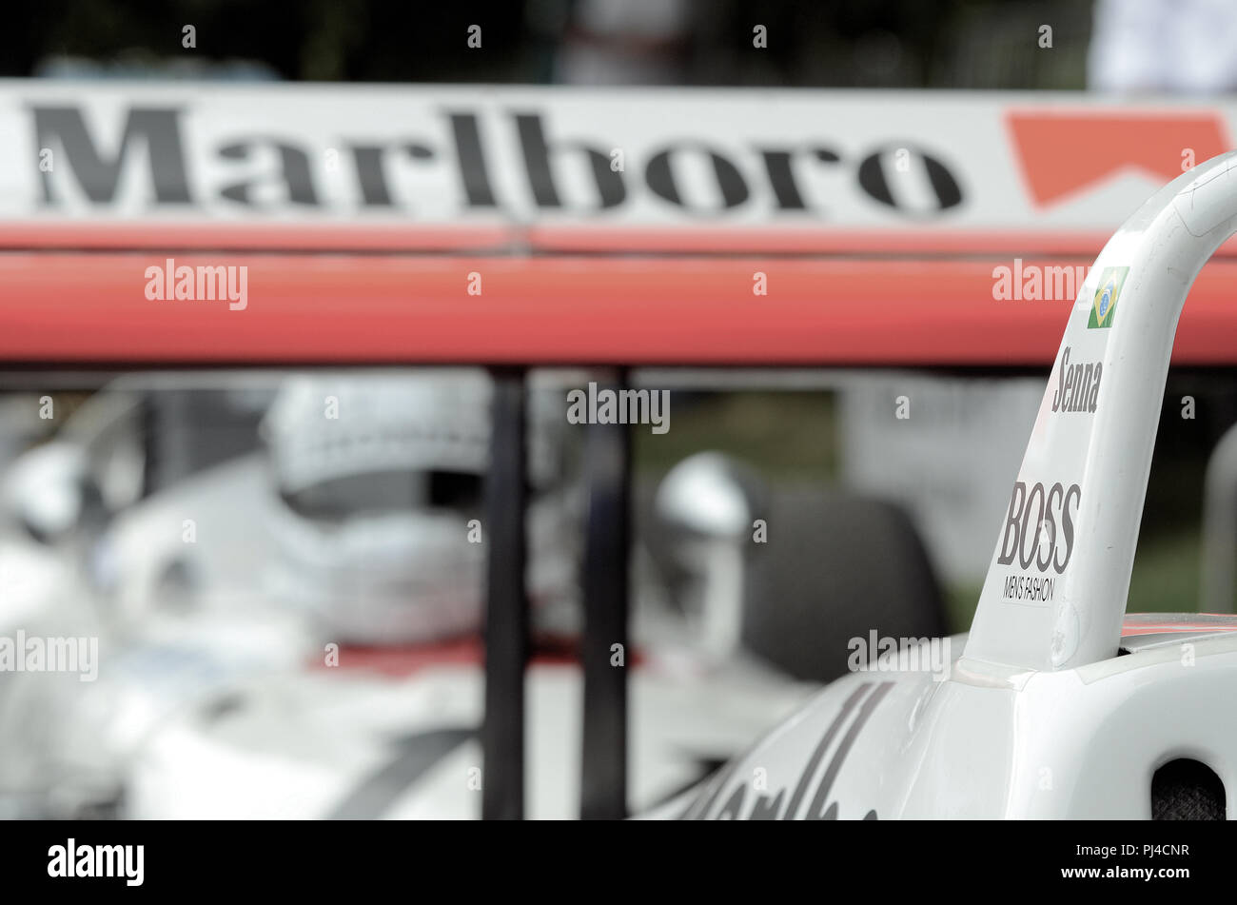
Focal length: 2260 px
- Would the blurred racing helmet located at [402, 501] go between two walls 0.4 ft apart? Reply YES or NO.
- NO
